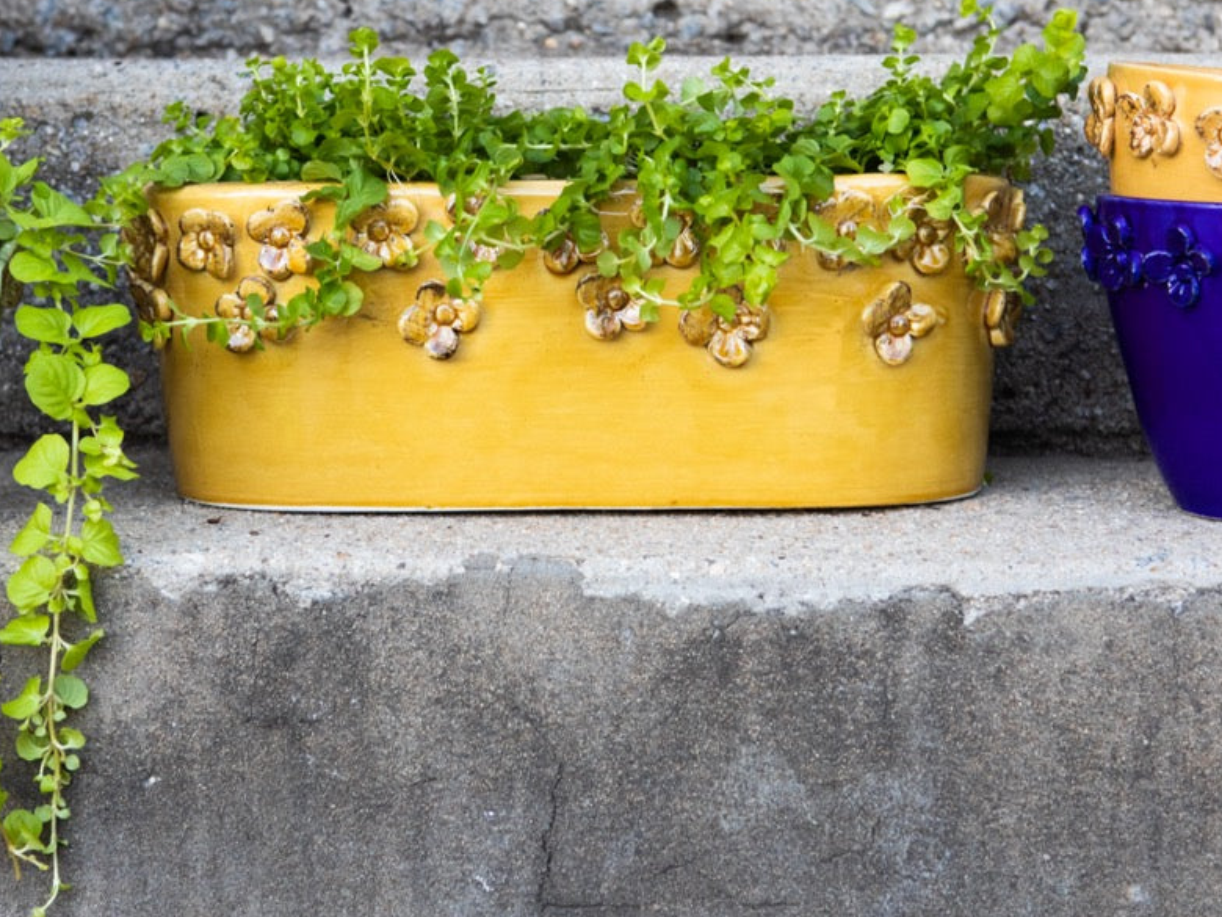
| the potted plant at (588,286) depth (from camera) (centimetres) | 117.7 |
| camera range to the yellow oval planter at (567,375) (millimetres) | 1193 |
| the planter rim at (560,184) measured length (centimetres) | 35.7 |
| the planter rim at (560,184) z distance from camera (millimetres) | 1168 |
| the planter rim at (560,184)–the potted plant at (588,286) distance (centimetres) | 4.4 |
